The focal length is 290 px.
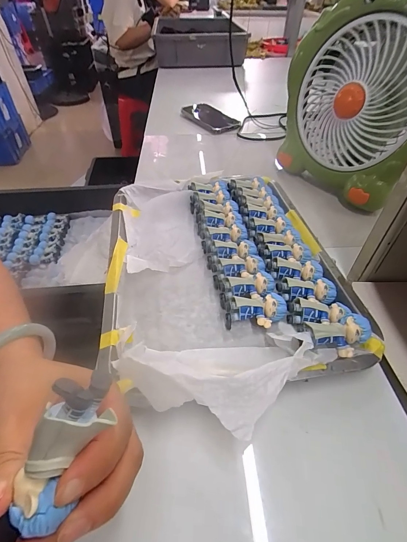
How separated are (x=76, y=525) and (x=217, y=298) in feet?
0.768

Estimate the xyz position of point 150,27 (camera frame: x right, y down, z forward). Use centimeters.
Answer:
(-25.5, -116.6, 137.0)

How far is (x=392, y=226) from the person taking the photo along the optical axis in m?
0.269

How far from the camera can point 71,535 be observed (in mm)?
112

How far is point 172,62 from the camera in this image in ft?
3.493

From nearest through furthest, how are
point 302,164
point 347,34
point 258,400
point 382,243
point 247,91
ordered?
point 258,400 < point 382,243 < point 347,34 < point 302,164 < point 247,91

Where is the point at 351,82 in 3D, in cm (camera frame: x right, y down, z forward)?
(19.2, -24.6, 37.3)

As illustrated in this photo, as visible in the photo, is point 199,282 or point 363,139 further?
point 363,139

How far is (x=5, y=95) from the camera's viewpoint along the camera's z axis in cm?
210.1

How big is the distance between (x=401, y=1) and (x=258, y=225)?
0.284 m

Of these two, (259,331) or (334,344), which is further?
(259,331)

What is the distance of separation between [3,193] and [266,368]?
0.912 meters

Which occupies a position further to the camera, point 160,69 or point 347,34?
point 160,69

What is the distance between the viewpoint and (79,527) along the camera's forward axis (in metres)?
0.114

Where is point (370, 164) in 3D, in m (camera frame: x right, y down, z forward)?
(0.234, -0.150, 0.402)

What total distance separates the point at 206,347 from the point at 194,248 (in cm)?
14.5

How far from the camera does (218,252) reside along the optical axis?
0.353 metres

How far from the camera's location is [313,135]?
1.617ft

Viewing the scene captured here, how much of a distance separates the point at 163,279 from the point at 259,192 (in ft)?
0.671

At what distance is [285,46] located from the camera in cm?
117.3

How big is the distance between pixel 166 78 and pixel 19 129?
1.849 meters

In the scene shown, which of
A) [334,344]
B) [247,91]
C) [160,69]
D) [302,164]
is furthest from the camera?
[160,69]

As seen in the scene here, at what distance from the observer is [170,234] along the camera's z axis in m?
0.403
